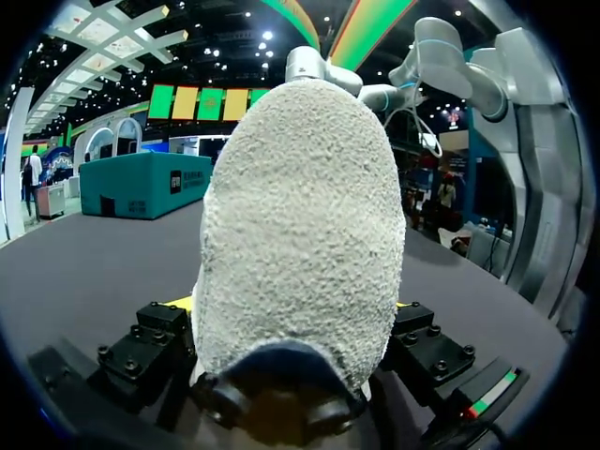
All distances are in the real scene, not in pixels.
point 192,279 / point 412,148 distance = 312 centimetres
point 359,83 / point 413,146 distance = 268 centimetres
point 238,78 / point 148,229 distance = 624 centimetres
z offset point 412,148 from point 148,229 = 209 centimetres
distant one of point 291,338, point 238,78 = Point 238,78
